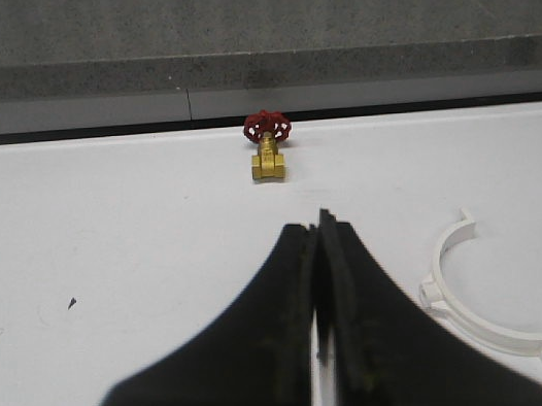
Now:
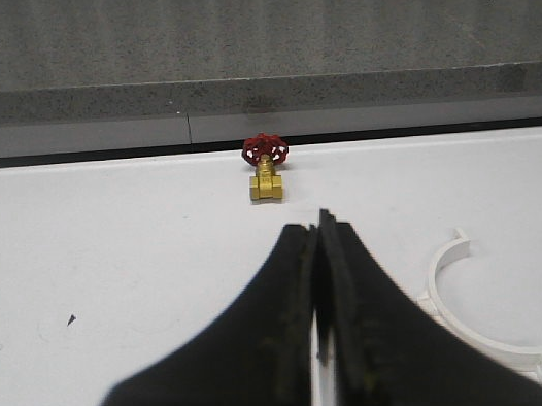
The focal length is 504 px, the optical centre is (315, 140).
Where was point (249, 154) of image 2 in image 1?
[251, 131]
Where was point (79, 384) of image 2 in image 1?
[82, 369]
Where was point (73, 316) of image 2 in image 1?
[74, 300]
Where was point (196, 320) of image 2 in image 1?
[198, 303]
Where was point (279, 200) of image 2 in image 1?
[281, 179]
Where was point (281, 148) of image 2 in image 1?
[284, 125]
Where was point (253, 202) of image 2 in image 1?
[255, 181]
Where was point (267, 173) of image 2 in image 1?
[269, 152]
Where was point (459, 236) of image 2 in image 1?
[464, 217]
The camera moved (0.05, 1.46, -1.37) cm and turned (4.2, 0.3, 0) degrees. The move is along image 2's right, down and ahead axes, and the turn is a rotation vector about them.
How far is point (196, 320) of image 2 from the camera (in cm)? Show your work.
Match in image 1: (198, 303)
Lens distortion: small
Corrected for the turn = (198, 303) rotated by (-4.2, -0.3, 0) degrees = (192, 345)
Parallax in y = 345 − 320 = 25 px
Pixels from centre = 345 − 140 = 205 px
Depth = (focal length × move down − pixels from centre × move ahead) ÷ parallax = (504 × 1.46 − 205 × (-1.37)) ÷ 25 = (735.84 − (-280.85)) ÷ 25 = 1016.69 ÷ 25 = 40.7 cm
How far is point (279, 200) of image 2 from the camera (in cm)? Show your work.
Match in image 1: (281, 179)
Lens distortion: small
Corrected for the turn = (281, 179) rotated by (-4.2, -0.3, 0) degrees = (278, 216)
Parallax in y = 216 − 200 = 16 px
Pixels from centre = 216 − 140 = 76 px
Depth = (focal length × move down − pixels from centre × move ahead) ÷ parallax = (504 × 1.46 − 76 × (-1.37)) ÷ 16 = (735.84 − (-104.12)) ÷ 16 = 839.96 ÷ 16 = 52.5 cm
